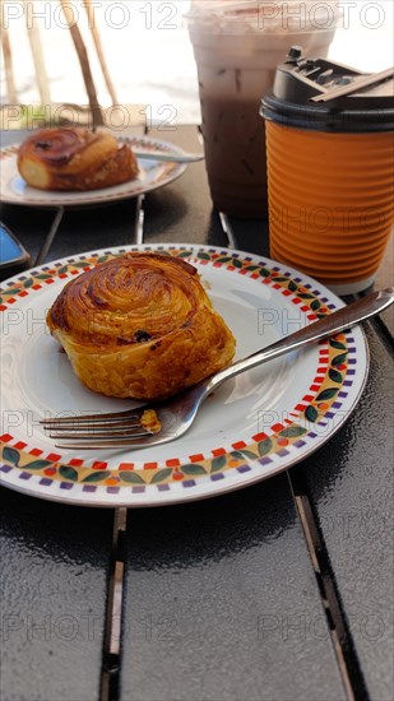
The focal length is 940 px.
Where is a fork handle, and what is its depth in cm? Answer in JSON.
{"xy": [310, 334], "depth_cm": 48.0}
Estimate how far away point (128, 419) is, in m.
0.44
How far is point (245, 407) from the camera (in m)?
0.45
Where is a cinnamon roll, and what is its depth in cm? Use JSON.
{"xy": [140, 326], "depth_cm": 46.4}
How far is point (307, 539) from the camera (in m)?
0.40
